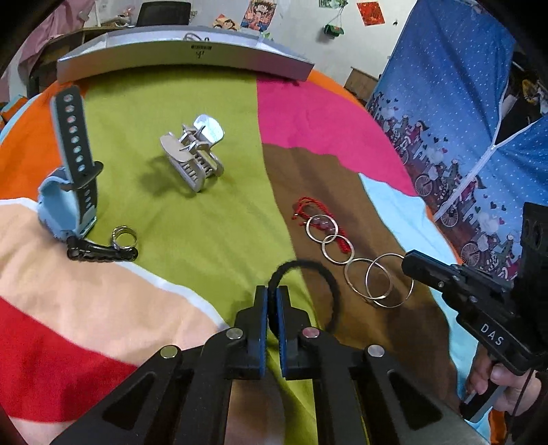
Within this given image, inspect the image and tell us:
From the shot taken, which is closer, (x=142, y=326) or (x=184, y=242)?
(x=142, y=326)

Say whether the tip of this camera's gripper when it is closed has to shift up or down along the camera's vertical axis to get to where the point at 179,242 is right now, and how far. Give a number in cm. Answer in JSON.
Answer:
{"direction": "up", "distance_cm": 3.1}

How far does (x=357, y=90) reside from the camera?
1148 millimetres

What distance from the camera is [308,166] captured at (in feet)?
0.728

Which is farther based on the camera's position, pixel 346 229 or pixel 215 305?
pixel 346 229

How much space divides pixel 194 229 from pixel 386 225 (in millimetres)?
208

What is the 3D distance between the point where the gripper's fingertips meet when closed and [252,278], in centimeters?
2.0

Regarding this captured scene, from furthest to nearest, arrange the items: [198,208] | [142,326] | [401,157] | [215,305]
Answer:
[401,157]
[198,208]
[215,305]
[142,326]

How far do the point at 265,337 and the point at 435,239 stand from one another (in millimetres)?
318

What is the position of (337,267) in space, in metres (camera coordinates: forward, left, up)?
(0.171, -0.056, -0.025)

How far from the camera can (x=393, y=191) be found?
11.01 inches

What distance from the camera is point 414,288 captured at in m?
0.172

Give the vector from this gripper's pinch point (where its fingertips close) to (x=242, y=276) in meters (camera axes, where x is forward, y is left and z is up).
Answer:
(0.013, 0.019, 0.008)

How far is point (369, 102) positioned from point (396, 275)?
1209 mm

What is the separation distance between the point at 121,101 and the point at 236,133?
0.457ft

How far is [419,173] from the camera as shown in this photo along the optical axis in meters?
0.729

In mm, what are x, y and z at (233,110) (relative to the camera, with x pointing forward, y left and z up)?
(200, 41, 140)

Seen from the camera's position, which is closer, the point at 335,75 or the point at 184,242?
the point at 184,242

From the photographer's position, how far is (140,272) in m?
0.118

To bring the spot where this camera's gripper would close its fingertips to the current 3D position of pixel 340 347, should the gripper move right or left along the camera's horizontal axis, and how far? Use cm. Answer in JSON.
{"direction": "right", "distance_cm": 2.6}

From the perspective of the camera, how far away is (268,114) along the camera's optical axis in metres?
0.217

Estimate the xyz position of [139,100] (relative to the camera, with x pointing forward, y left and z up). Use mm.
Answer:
(156, 140, 147)

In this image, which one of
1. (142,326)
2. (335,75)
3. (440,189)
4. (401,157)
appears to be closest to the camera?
(142,326)

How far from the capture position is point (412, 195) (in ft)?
1.015

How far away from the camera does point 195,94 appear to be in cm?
18.2

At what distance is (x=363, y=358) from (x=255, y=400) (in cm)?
6.4

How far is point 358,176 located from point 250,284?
0.680 ft
